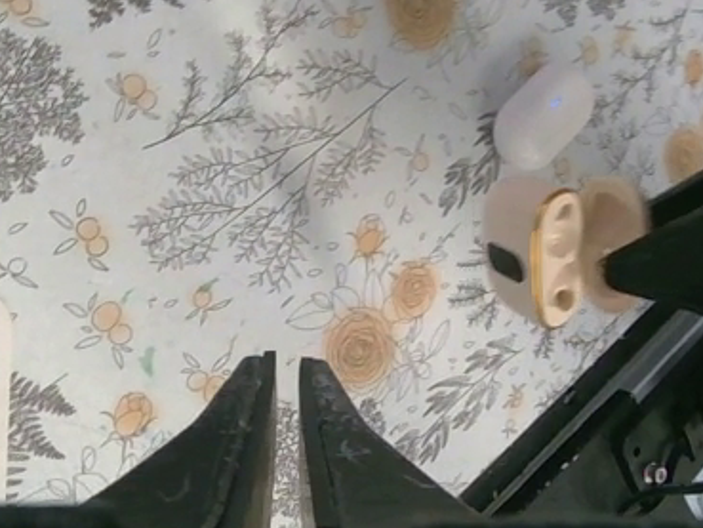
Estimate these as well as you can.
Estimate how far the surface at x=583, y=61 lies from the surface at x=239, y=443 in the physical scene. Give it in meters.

~0.42 m

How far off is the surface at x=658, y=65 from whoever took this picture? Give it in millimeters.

~505 mm

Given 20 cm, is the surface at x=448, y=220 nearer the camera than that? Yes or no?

no

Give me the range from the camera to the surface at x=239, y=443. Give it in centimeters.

~10 cm

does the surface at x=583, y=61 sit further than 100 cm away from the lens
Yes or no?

no

